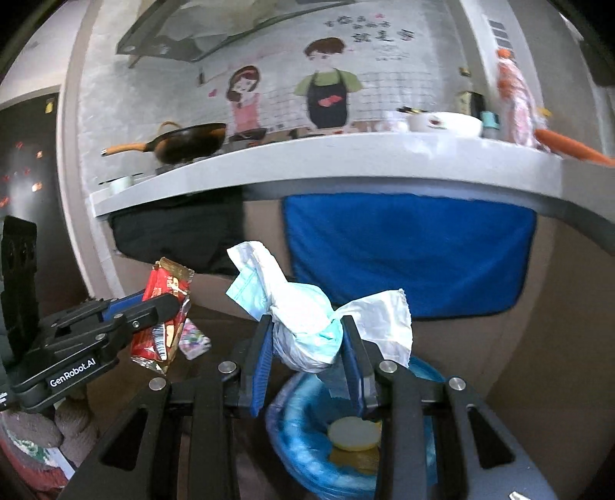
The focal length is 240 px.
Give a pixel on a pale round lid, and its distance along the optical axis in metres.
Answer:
[354, 433], 0.347 metres

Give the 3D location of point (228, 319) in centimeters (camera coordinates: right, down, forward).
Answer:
(-17.1, 13.1, 49.5)

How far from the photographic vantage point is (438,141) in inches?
8.10

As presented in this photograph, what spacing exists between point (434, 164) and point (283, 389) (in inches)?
14.14

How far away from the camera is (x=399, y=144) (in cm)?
22.7

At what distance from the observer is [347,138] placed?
0.248 m

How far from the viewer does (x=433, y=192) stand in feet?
0.847

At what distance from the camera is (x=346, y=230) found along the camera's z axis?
309 millimetres

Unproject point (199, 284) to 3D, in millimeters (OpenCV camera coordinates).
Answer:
(-255, 55, 525)

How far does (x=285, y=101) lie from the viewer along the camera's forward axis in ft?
2.611

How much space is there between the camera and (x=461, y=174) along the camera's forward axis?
0.209 metres

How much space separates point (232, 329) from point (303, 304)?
406 mm

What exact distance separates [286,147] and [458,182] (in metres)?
0.225

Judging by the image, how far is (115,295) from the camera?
2.700ft

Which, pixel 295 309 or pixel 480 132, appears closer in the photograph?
pixel 295 309

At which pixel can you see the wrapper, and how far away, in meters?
[172, 283], 0.155 meters

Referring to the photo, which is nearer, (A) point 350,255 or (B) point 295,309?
(B) point 295,309

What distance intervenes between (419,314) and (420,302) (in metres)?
0.020

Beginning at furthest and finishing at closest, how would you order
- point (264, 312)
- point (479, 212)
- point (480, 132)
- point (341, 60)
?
point (341, 60), point (480, 132), point (479, 212), point (264, 312)
